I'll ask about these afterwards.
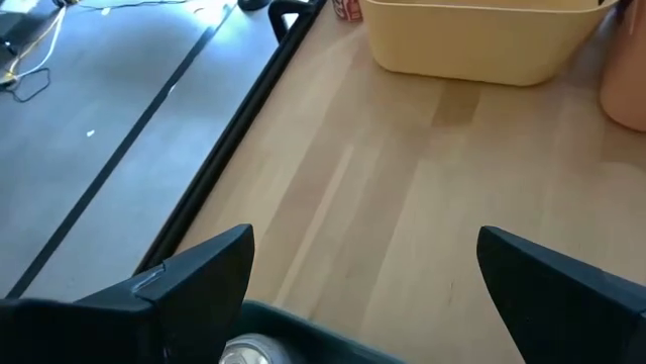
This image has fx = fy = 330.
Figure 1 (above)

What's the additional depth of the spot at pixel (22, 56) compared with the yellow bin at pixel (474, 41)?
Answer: The gap is 84.0 inches.
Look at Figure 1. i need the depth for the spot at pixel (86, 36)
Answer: That's 97.3 inches.
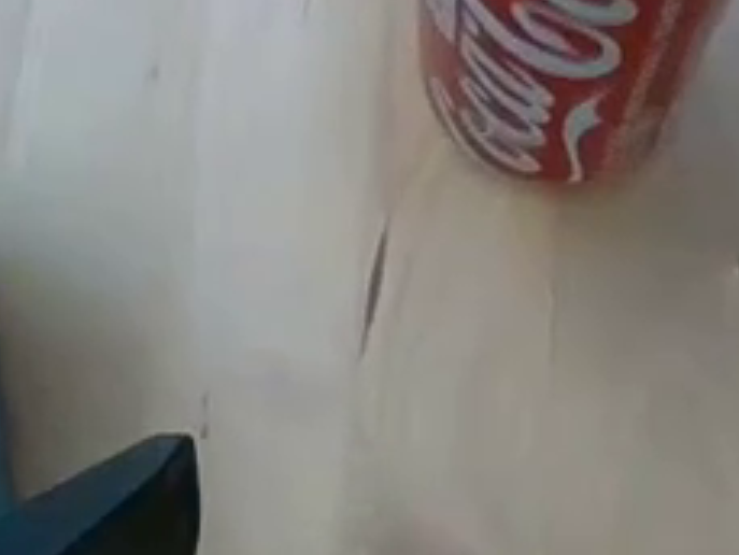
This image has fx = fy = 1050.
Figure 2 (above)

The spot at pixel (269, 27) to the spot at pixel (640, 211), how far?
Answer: It comes to 4.2 inches.
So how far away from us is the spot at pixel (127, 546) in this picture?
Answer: Roughly 3.5 inches.
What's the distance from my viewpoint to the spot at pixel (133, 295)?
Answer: About 10.0 inches from the camera.
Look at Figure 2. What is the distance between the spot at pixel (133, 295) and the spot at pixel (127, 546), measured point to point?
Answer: 6.8 inches
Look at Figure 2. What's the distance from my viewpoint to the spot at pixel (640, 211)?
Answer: The spot at pixel (640, 211) sits about 9.9 inches away.
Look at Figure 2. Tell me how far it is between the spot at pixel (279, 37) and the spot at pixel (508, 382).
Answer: Roughly 4.2 inches in a straight line.
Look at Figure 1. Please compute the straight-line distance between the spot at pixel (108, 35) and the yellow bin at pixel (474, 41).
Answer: It's about 113.7 inches.
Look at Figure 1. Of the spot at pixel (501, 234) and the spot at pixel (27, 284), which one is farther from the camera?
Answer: My answer is the spot at pixel (27, 284).
